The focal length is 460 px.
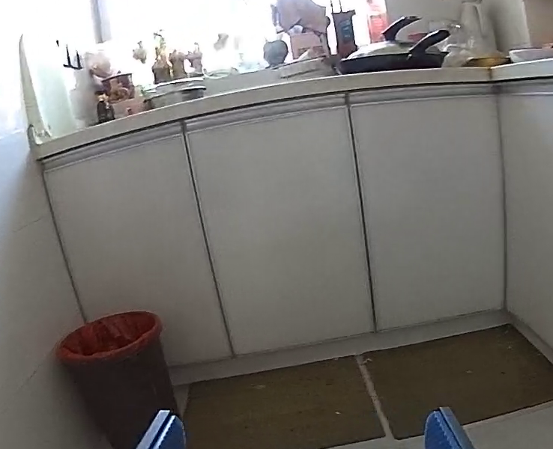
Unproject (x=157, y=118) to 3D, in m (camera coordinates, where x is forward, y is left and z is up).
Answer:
(1.091, 0.289, 0.265)

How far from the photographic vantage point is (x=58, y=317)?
1072 millimetres

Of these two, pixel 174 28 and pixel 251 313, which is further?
pixel 174 28

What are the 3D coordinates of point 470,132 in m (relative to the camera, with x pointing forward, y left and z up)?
(1.126, -0.499, 0.258)

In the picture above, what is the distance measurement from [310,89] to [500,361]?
2.859ft

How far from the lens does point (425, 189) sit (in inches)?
45.74

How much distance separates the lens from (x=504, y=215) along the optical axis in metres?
1.177

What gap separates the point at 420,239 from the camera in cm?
119.3

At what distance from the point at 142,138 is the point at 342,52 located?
832 millimetres

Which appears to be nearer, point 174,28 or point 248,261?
point 248,261

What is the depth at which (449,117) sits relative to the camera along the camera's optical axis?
1118 millimetres

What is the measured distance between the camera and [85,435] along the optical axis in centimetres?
104.2

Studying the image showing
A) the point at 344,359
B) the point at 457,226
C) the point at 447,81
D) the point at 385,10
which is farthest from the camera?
the point at 385,10

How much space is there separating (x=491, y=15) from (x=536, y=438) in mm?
1443

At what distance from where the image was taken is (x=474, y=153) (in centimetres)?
113.9

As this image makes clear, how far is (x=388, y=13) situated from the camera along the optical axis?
1574mm

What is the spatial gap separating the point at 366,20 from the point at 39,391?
1613 millimetres

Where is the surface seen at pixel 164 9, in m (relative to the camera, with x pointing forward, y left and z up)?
(1.665, 0.446, 0.870)

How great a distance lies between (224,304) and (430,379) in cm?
58.6

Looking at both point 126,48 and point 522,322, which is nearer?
point 522,322

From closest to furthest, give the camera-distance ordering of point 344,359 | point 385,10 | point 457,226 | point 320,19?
point 457,226
point 344,359
point 320,19
point 385,10

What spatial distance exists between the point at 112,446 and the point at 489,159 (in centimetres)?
125.3

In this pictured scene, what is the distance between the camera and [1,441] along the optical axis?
70.5cm
